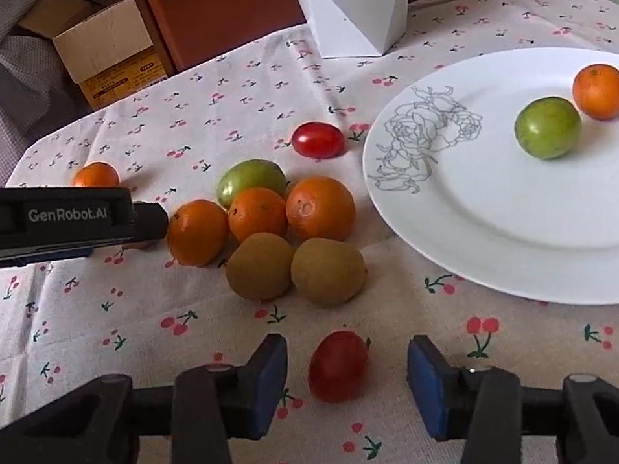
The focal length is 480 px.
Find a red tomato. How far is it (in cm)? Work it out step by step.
Location: (342, 354)
Endpoints: (333, 402), (342, 330)
Size in pixels = √((342 - 333)² + (402 - 330)²) = 73 px
Real size ≈ 2.5 cm
Distance = focal length × real size / size in pixels = 480 × 2.5 / 73 = 16.4 cm
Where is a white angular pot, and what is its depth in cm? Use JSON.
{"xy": [352, 0], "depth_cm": 32.9}
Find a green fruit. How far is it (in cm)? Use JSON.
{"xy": [547, 129], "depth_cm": 20.4}
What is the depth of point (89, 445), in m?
0.061
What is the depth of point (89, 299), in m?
0.227
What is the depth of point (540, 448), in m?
0.130
